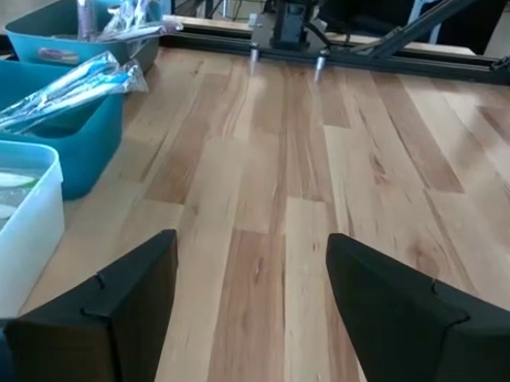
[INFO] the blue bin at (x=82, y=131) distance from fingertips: 21.2 centimetres.
